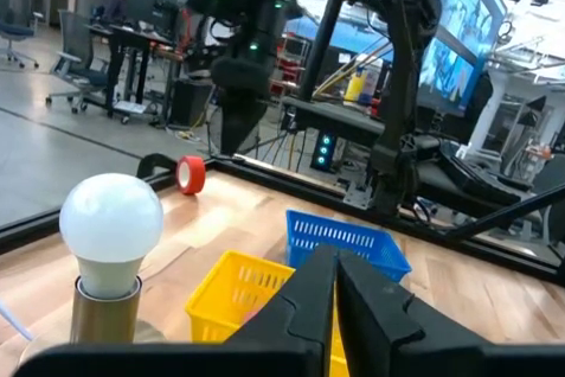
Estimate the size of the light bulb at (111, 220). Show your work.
Actual span ~ 6.7 cm
Edge pixels: (94, 177), (134, 280)
Span in pixels = sqrt((134 - 94)**2 + (280 - 177)**2) = 110 px
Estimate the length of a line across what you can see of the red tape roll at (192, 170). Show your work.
Actual span ~ 4.8 cm
Edge pixels: (175, 175), (205, 175)
Span in pixels = 205 - 175 = 30 px
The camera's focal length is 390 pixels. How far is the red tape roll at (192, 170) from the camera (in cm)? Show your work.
Distance from the camera = focal length * actual span / span in pixels = 390 * 4.8 / 30 = 62.4 cm
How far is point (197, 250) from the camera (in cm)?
47.2
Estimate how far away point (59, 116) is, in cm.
291.5
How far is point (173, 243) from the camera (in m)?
0.470
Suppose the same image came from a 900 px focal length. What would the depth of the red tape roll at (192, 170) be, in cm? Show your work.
Distance from the camera = focal length * actual span / span in pixels = 900 * 4.8 / 30 = 144.0 cm
